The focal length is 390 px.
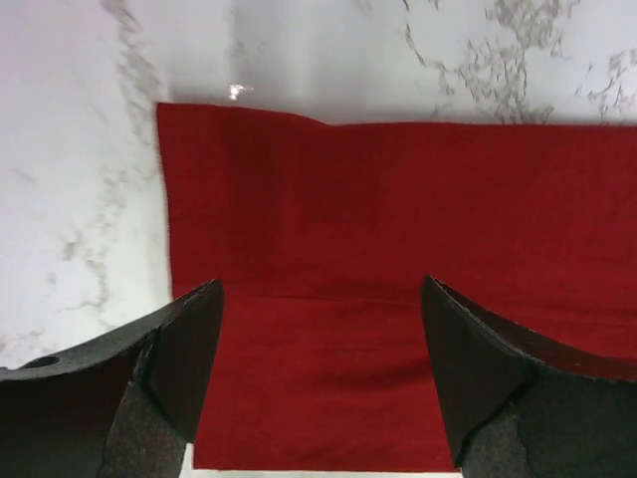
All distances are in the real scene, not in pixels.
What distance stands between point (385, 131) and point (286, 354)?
0.440 ft

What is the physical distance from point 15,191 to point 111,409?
0.164m

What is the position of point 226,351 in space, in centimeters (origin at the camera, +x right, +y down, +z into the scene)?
(-5.6, 6.3, 22.2)

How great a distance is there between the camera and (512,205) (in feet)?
0.615

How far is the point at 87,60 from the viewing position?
160 millimetres

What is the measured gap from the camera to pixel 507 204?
18.7 centimetres

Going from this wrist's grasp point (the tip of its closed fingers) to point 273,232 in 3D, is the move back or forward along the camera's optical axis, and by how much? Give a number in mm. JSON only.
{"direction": "forward", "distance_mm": 42}

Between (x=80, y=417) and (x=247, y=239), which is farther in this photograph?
(x=247, y=239)

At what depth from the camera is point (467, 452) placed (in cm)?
10.2

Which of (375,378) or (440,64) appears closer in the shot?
(440,64)

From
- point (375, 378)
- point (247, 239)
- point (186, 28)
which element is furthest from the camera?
point (375, 378)

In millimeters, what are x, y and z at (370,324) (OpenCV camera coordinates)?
(26, 46, 216)

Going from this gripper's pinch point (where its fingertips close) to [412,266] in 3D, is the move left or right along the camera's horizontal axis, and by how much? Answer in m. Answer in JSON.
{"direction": "right", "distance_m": 0.047}

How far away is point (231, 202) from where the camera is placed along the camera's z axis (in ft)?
0.604

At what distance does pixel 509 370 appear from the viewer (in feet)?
0.256

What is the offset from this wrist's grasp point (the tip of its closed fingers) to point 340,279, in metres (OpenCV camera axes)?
(0.010, 0.002, 0.054)

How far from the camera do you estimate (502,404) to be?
8.1 cm

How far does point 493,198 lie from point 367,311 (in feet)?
0.282

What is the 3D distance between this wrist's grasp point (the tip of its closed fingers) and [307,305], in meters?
0.063

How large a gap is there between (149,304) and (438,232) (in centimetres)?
15.7

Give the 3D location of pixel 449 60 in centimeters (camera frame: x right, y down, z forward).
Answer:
(5.3, -7.6, 16.3)

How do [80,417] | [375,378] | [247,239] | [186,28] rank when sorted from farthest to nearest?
[375,378] → [247,239] → [186,28] → [80,417]

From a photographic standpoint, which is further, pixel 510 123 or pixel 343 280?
pixel 343 280

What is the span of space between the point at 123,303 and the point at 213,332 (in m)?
0.102

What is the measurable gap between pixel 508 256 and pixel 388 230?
0.211ft

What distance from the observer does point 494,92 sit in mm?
169

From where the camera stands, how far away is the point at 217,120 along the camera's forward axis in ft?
0.553
